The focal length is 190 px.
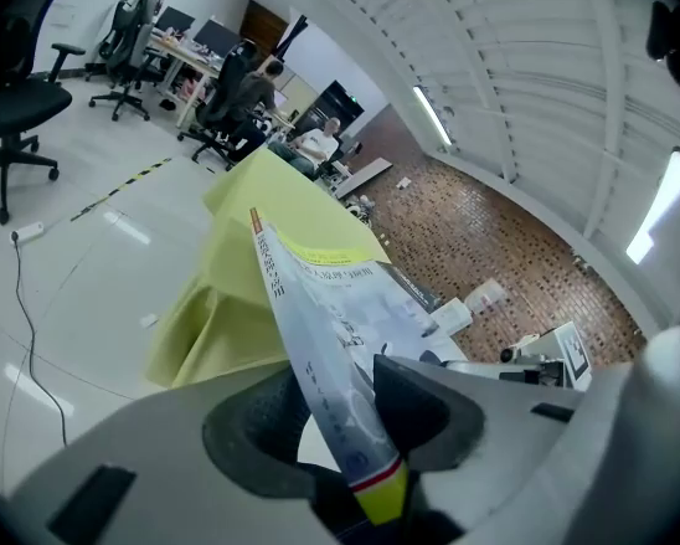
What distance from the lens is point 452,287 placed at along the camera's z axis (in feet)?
8.18

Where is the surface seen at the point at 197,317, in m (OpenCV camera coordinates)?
(-0.151, 0.048, 0.169)

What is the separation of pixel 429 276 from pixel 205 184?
3.08 meters

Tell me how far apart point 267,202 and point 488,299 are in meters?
2.51

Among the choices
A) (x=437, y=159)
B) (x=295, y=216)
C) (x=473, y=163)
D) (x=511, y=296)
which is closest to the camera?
(x=295, y=216)

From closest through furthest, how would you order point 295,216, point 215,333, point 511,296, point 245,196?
1. point 215,333
2. point 245,196
3. point 295,216
4. point 511,296

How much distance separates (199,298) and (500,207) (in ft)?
11.67

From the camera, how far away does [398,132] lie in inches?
202.40

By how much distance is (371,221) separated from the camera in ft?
14.00

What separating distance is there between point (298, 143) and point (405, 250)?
2475mm

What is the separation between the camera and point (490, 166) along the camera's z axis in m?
2.61

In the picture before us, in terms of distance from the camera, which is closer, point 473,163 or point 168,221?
point 168,221

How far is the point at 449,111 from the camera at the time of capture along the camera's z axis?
77.97 inches

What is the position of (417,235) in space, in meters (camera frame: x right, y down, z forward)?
(1.427, -0.683, 3.272)

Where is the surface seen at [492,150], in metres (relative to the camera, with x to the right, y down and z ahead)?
(2.606, -2.070, 2.335)

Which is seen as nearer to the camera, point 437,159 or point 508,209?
point 508,209

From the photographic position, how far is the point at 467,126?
7.853 ft

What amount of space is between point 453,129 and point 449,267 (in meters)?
2.83

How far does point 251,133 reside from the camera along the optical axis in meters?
1.59

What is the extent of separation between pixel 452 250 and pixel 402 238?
3.306 ft

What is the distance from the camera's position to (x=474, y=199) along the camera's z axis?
2682 millimetres

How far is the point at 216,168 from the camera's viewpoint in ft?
4.89

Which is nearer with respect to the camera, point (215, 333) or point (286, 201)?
point (215, 333)
